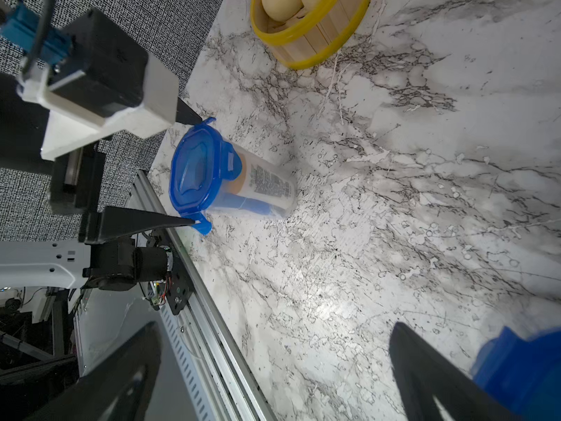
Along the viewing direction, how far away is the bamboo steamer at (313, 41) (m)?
0.304 m
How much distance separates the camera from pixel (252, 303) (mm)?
349 mm
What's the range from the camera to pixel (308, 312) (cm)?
29.4 cm
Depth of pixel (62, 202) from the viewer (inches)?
6.3 in
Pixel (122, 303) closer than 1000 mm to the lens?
Yes
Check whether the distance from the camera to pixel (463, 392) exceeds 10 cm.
No
